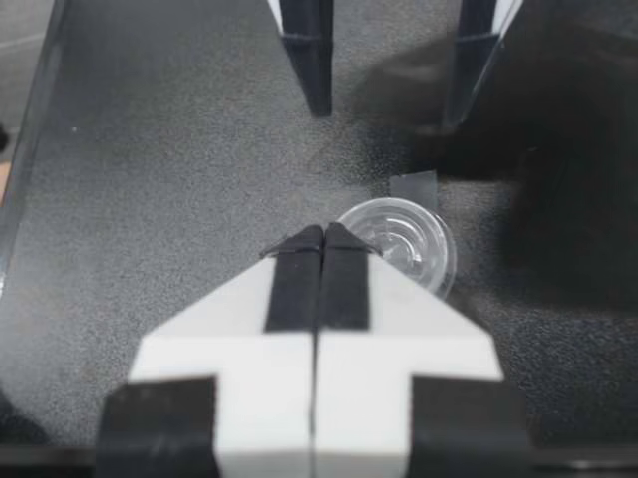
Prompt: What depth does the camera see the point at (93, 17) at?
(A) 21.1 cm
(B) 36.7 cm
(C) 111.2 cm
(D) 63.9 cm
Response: (B)

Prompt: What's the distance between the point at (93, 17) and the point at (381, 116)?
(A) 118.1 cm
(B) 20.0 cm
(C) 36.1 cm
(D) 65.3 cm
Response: (B)

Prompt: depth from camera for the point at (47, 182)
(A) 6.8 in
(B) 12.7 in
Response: (B)

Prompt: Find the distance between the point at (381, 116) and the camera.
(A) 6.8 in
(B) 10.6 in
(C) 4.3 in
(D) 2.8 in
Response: (B)

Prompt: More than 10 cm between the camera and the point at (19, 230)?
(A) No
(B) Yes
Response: (B)

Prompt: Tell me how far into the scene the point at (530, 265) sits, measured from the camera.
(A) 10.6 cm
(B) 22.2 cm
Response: (B)

